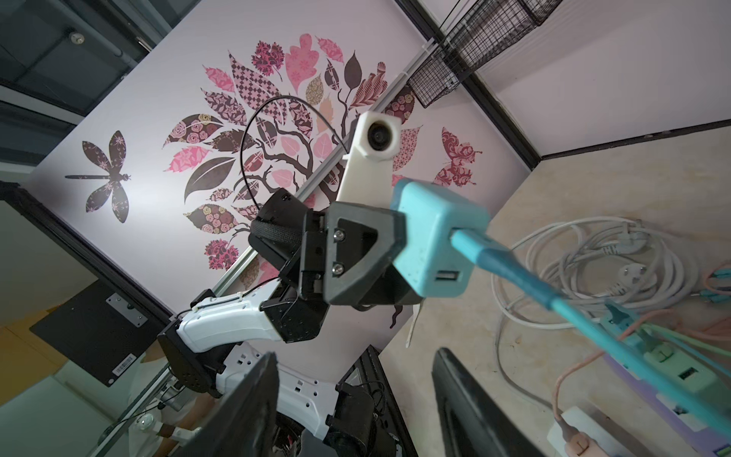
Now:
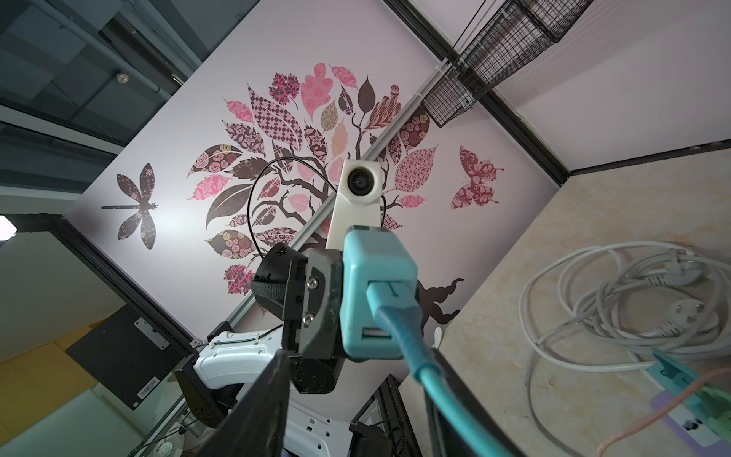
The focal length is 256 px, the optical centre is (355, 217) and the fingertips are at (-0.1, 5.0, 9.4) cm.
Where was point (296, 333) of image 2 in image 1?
[314, 284]
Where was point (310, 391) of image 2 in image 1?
[295, 337]
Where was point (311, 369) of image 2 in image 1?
[299, 315]
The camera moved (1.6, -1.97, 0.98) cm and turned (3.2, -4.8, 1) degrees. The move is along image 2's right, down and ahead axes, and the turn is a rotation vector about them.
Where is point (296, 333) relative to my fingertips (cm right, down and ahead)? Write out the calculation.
In image 1: (314, 284)
Lens distortion: small, but non-square pixels can throw off triangulation
Depth by eye ≈ 18.3 cm
Right of the camera ≈ -4.2 cm
Down from the camera ≈ 7.8 cm
Offset = (right, down, depth) − fingertips = (-4.2, 7.8, 18.3) − (-0.1, 5.0, 9.4) = (-4.1, 2.8, 8.9) cm
If I closed now, would that point be between the fingertips? no
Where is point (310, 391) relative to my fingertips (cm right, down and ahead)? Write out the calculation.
In image 1: (295, 337)
Lens distortion: small, but non-square pixels can throw off triangulation
Depth by eye ≈ 28.9 cm
Right of the camera ≈ -5.0 cm
Down from the camera ≈ 18.4 cm
Offset = (right, down, depth) − fingertips = (-5.0, 18.4, 28.9) − (-0.1, 5.0, 9.4) = (-4.9, 13.4, 19.5) cm
If I closed now, would that point be between the fingertips? no
